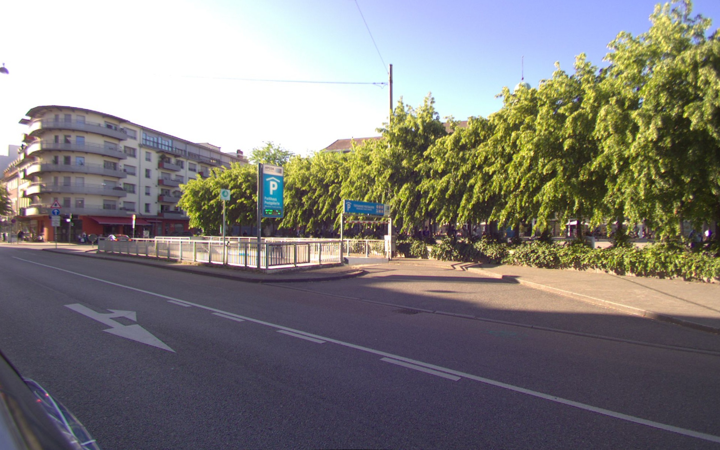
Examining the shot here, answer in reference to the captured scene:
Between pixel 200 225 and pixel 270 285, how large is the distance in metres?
28.6

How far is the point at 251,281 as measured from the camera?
483 inches

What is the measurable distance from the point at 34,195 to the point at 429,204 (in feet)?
194

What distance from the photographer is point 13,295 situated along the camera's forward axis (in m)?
8.97

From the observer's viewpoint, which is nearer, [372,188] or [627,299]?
[627,299]

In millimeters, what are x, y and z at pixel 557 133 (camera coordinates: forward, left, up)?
(13618, -7409, 3204)

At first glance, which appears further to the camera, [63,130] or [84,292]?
[63,130]

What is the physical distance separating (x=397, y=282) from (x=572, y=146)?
7656 millimetres

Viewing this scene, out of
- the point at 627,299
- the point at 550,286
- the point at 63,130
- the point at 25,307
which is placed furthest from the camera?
the point at 63,130

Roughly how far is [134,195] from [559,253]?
207ft

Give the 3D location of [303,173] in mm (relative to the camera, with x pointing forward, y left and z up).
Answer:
(30383, 4154, 3988)

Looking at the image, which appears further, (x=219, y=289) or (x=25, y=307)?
(x=219, y=289)

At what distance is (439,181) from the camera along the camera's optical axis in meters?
17.7

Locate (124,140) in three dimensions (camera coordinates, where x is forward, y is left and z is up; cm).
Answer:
(5651, 3474, 1226)

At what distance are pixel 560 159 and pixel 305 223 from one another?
1913 centimetres

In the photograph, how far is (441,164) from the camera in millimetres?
17202

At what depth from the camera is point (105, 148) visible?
55278 mm

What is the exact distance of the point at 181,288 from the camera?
1052cm

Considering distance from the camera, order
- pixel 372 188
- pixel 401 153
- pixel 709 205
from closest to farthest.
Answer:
pixel 709 205 → pixel 401 153 → pixel 372 188

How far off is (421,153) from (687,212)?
11.0 meters

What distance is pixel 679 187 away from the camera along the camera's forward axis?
11435 mm

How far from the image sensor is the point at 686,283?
34.4 ft

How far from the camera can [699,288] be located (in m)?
9.52
